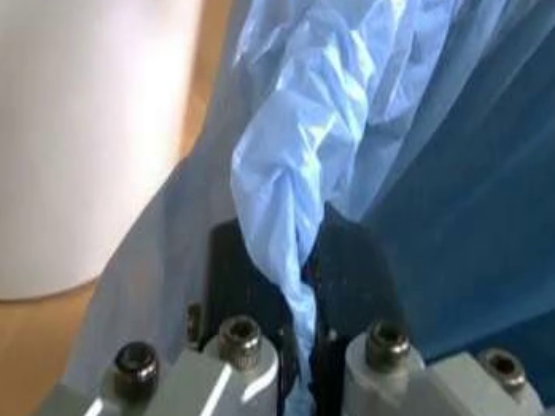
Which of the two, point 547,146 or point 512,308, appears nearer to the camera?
point 547,146

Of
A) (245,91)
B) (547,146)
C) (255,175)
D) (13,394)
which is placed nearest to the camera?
(255,175)

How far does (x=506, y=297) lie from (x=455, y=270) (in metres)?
0.02

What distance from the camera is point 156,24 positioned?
393 millimetres

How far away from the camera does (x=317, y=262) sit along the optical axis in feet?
0.36

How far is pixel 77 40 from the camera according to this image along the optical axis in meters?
0.35

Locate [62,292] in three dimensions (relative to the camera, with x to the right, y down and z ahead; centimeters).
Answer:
(-21.7, 6.4, 50.0)

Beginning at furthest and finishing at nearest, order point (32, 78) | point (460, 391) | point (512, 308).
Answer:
point (32, 78) > point (512, 308) > point (460, 391)

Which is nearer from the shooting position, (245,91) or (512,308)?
(245,91)

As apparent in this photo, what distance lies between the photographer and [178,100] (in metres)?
0.48

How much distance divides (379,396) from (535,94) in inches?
5.61

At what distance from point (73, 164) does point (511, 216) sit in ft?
1.07

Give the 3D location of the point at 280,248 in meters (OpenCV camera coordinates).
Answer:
(0.000, 0.006, 0.101)

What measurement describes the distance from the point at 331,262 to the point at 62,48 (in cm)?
29.9

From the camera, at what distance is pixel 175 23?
1.361 ft

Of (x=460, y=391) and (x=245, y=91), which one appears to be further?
(x=245, y=91)

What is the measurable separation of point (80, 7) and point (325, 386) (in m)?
0.30

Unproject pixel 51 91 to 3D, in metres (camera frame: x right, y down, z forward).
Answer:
(-0.165, -0.064, 0.360)

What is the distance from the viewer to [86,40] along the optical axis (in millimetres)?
352

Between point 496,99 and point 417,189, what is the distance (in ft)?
0.13

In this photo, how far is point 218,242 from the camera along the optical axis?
11.3cm

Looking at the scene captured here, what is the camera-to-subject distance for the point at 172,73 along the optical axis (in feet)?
1.47

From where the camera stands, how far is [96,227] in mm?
470
